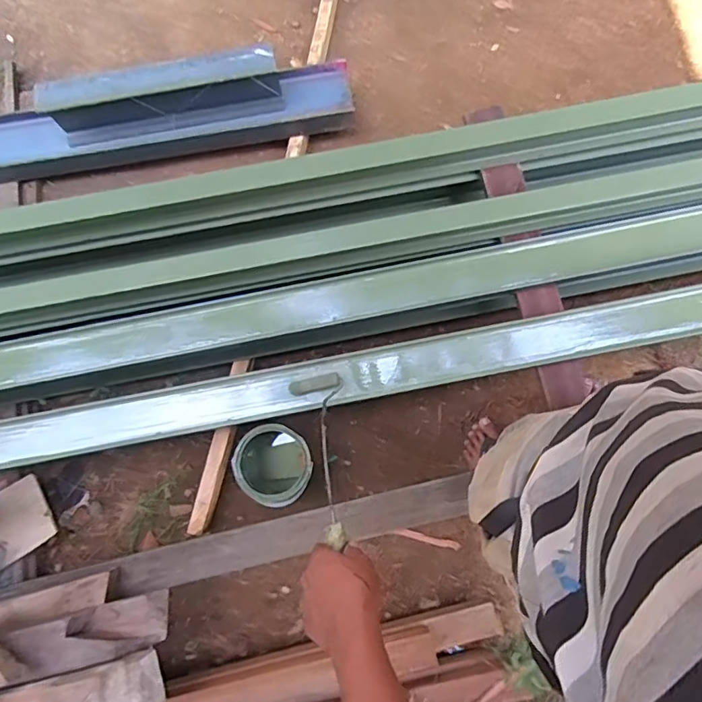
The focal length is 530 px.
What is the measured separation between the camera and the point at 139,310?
3.732 feet

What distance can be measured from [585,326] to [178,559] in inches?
40.83

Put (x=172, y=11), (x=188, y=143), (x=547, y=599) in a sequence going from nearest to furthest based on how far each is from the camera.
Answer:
(x=547, y=599)
(x=188, y=143)
(x=172, y=11)

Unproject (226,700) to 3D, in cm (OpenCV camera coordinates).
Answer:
(-26.6, 74.4, 112.2)

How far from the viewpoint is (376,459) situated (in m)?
1.349

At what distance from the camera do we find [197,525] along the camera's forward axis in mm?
1278

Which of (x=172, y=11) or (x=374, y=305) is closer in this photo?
(x=374, y=305)

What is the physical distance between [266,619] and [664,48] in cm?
189.9

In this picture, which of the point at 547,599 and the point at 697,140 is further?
the point at 697,140

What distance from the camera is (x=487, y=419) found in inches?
52.80

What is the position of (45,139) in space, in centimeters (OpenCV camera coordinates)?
(-81.4, -56.4, 140.6)

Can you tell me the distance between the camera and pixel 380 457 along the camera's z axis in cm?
134.9

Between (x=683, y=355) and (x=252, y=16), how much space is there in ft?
5.061

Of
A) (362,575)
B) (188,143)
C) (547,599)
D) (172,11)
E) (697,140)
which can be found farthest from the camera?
(172,11)

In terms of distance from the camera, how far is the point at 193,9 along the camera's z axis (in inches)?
62.10

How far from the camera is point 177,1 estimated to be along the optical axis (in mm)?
1601

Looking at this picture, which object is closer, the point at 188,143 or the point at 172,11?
the point at 188,143

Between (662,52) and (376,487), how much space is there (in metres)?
1.471

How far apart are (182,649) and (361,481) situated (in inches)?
23.22

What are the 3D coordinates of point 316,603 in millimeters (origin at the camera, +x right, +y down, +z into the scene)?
(-33, 245, 511)

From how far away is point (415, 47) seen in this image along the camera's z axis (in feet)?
5.011

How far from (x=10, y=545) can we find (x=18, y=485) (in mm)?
148

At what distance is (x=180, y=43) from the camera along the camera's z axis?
157.1 cm
